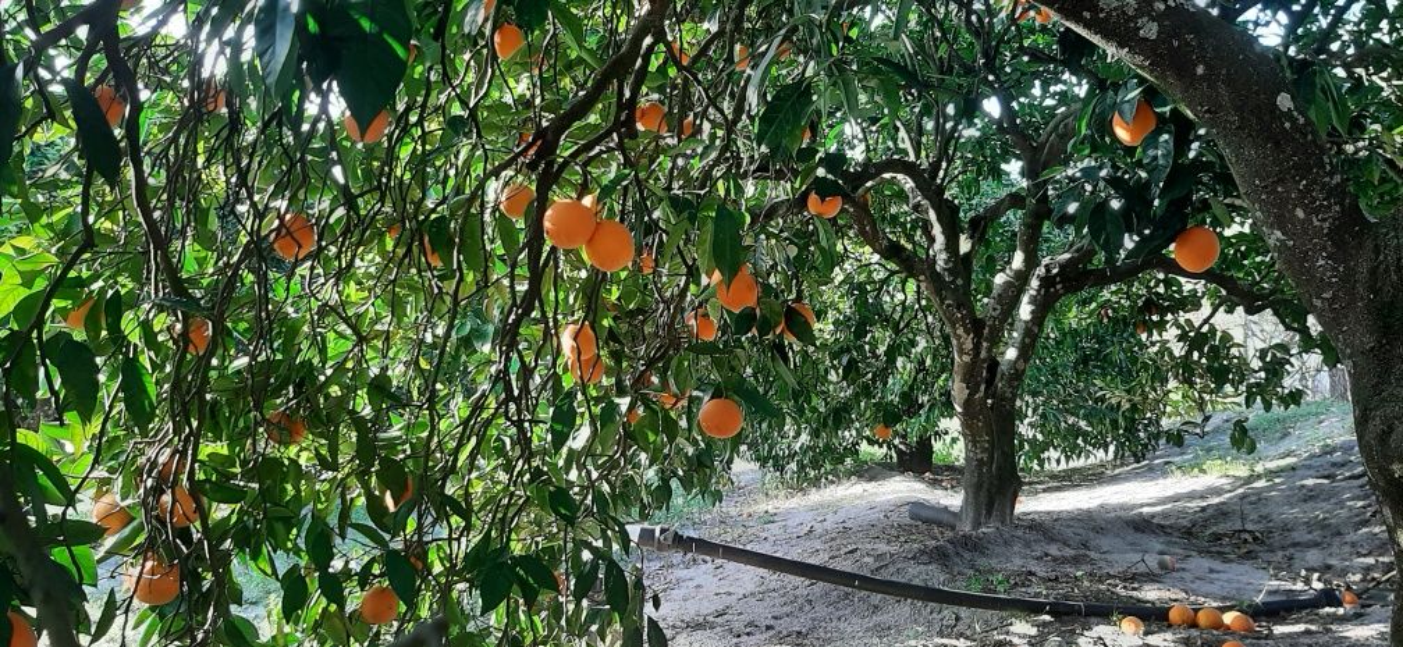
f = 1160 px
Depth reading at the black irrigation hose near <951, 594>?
I'd say 3.54 metres.
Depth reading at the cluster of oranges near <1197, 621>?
I'd say 3.48 metres.
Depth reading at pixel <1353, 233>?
I'd say 2.00 metres.
